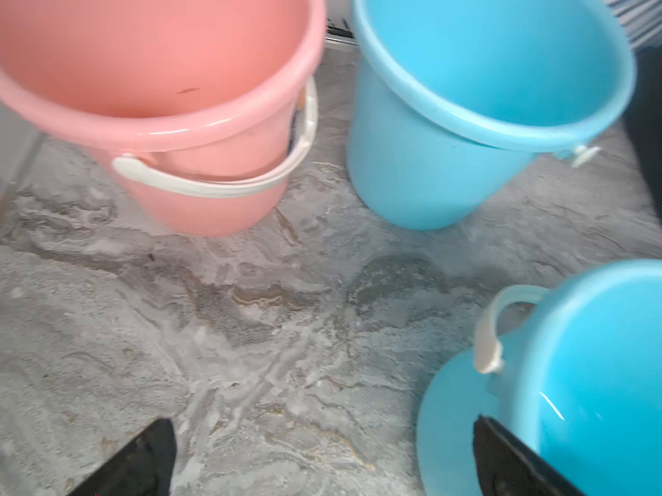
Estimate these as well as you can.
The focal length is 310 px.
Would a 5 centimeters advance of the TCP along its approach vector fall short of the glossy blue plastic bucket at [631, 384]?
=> yes
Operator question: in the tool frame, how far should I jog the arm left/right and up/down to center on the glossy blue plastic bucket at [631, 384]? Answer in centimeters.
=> right by 19.6 centimeters, down by 6.8 centimeters
